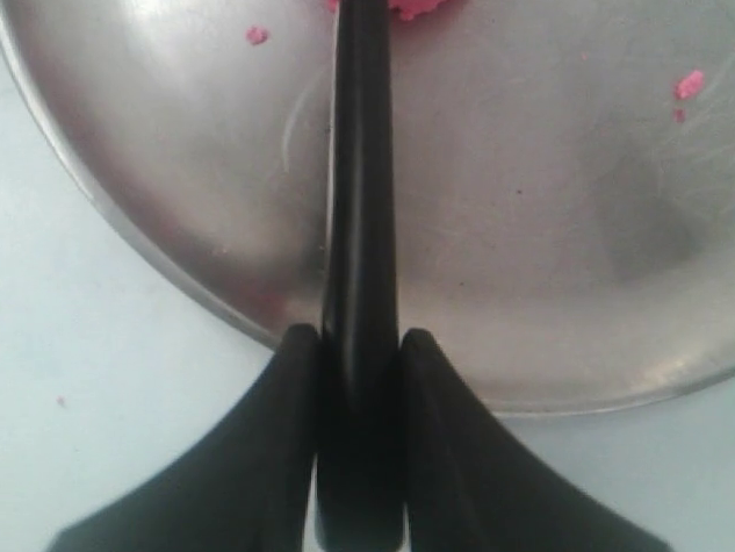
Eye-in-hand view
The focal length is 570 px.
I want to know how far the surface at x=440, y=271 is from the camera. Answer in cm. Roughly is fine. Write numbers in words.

sixteen centimetres

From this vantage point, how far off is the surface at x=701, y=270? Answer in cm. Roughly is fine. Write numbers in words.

sixteen centimetres

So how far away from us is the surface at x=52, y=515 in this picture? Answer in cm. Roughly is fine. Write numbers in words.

fifteen centimetres

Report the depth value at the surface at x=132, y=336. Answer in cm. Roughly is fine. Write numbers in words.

sixteen centimetres

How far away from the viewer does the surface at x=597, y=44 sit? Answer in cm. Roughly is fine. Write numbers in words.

sixteen centimetres

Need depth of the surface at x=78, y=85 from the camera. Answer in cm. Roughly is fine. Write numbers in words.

fifteen centimetres

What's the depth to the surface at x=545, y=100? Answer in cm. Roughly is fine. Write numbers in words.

sixteen centimetres

